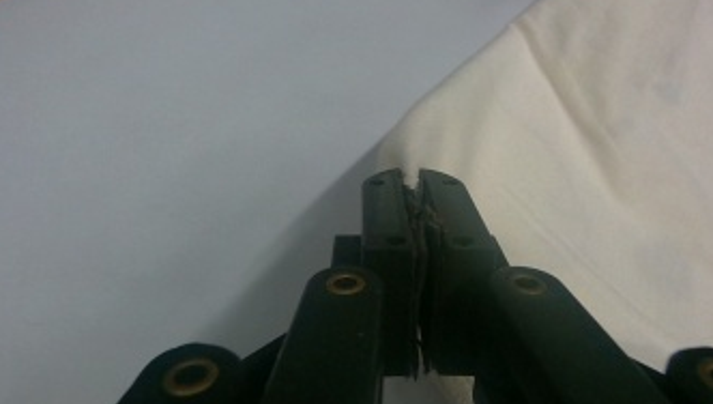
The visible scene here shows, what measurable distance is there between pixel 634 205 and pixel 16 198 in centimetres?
21.2

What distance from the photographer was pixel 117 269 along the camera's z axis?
14.3 centimetres

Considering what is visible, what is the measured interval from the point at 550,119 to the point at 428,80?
0.051m

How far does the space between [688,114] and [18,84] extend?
269mm

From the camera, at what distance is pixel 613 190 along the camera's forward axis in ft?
0.544

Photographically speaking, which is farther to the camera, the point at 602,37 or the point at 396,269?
the point at 602,37

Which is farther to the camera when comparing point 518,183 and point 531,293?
point 518,183

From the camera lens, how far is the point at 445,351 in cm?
8.1

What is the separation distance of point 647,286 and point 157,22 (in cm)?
21.6

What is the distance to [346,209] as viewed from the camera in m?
0.158

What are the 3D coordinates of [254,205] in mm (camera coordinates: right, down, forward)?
(-34, 1, 157)

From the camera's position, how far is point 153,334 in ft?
0.440

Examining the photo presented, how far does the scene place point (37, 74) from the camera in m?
0.185

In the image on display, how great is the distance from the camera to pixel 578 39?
0.665ft

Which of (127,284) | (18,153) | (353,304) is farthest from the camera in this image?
(18,153)

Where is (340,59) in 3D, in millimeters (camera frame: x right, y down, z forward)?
(-7, -60, 196)

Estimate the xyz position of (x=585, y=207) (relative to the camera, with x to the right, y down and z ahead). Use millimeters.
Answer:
(80, 2, 161)

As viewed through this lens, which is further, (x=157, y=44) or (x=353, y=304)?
(x=157, y=44)

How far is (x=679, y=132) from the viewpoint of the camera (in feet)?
0.600

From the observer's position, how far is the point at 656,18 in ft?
0.706

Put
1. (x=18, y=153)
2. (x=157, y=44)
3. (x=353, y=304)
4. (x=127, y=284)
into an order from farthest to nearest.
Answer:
(x=157, y=44) → (x=18, y=153) → (x=127, y=284) → (x=353, y=304)

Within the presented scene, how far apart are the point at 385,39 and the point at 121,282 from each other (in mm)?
142

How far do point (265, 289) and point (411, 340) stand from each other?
71mm
